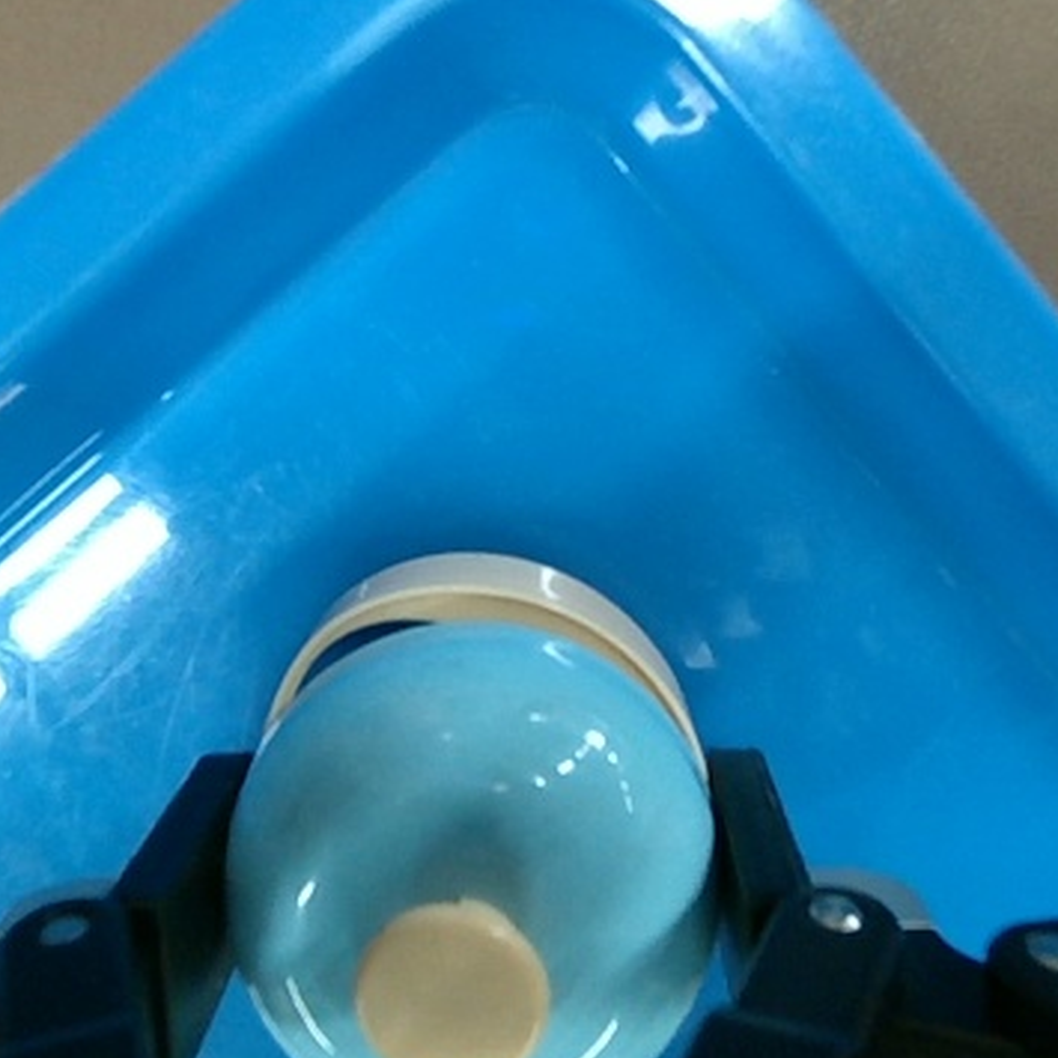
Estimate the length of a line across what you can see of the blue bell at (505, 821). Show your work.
Real size ≈ 5.5 cm
Edges: (233, 821), (713, 821)
Size in the image = 713 - 233 = 480 px
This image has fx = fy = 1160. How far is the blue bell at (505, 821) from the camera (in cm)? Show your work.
Distance from the camera = focal length × real size / size in the image = 1160 × 5.5 / 480 = 13.3 cm
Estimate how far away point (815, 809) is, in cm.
16.7
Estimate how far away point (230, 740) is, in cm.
16.6
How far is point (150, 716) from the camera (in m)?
0.17
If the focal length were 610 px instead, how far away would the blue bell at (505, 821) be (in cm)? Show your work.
Distance from the camera = focal length × real size / size in the image = 610 × 5.5 / 480 = 7.0 cm
